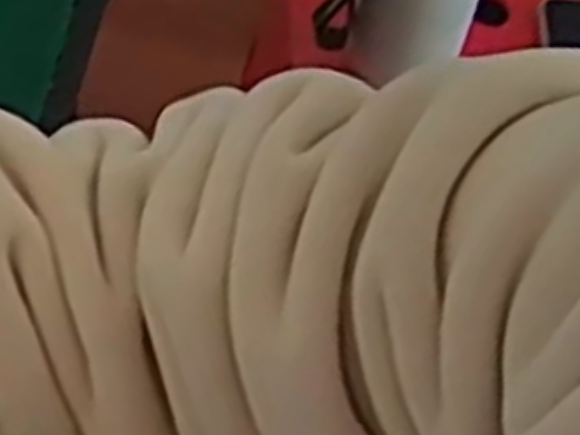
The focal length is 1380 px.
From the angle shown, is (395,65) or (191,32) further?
(191,32)

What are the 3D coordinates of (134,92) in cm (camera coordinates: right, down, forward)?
(-17.5, -14.1, 154.4)

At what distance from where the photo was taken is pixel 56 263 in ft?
1.308

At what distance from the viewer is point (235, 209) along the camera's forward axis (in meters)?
0.380

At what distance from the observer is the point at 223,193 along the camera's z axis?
38.5cm

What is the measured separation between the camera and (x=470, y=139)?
0.361 m

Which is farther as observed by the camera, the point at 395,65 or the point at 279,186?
the point at 395,65

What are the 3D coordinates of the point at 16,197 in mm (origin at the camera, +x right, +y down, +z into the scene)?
(-81, -6, 405)

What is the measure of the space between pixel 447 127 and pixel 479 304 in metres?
0.058

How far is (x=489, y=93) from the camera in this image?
1.204ft

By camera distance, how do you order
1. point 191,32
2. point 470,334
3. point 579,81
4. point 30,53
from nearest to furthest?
point 470,334 → point 579,81 → point 30,53 → point 191,32

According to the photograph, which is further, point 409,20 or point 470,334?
point 409,20

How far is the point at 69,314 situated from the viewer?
401 millimetres

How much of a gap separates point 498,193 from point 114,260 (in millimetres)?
124

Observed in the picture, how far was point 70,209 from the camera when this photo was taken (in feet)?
1.342

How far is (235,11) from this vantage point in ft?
4.939

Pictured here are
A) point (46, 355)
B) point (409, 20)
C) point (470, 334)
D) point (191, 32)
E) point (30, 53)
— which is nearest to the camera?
point (470, 334)

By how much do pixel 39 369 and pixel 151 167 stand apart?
69 mm

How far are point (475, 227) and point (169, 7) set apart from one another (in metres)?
1.194

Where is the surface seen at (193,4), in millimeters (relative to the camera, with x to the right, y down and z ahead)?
(-104, -231, 1491)

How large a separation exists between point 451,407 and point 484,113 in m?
0.080

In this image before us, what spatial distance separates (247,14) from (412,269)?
3.905ft

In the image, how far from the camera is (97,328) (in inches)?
15.87
